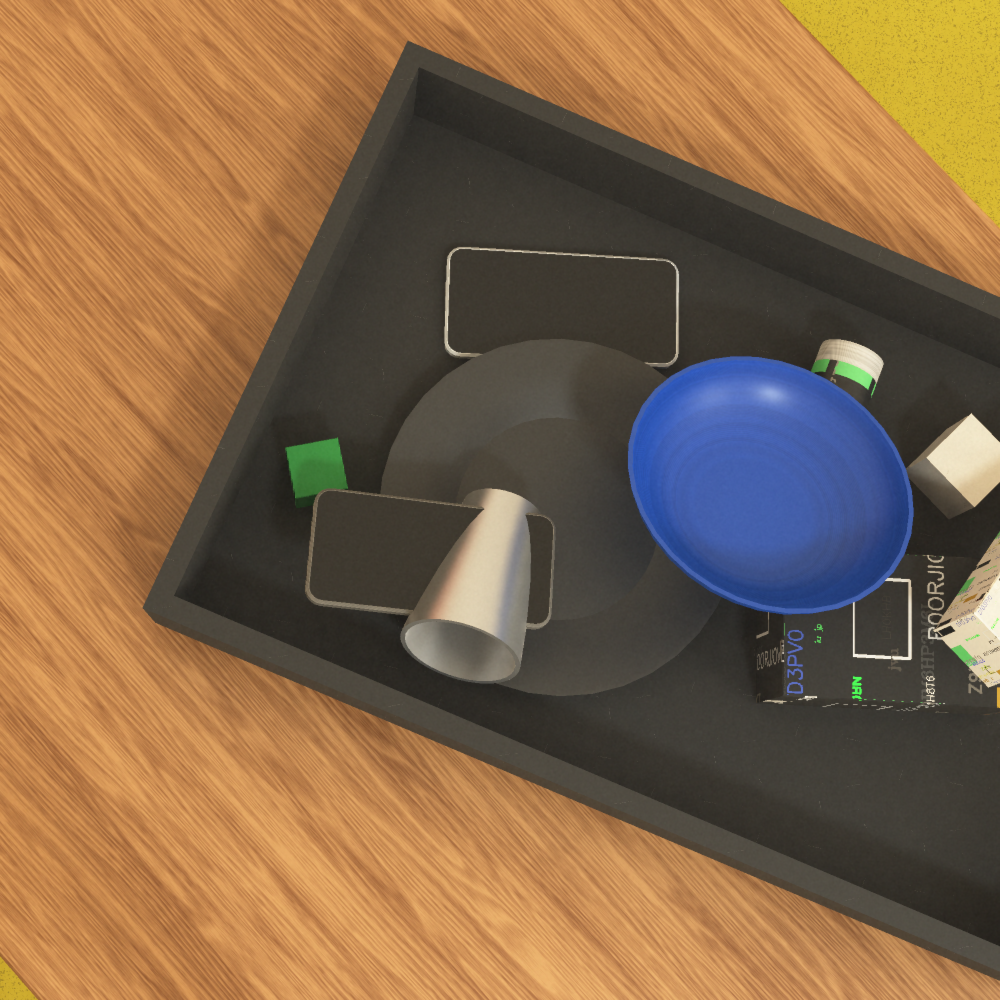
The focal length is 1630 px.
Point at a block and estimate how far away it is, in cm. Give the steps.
Location: (315, 469)
Opposite edges: (290, 478), (343, 467)
Apparent size = sqrt((343 - 290)^2 + (478 - 467)^2) = 54 px
Physical size: about 3.4 cm
Depth = focal length * physical size / apparent size = 1630 * 3.4 / 54 = 102.6 cm
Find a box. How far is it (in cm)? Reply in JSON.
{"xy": [875, 648], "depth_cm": 101.3}
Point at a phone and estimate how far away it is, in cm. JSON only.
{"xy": [402, 551], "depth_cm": 99.1}
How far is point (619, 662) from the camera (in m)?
1.044
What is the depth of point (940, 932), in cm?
97.6
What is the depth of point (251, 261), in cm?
108.9
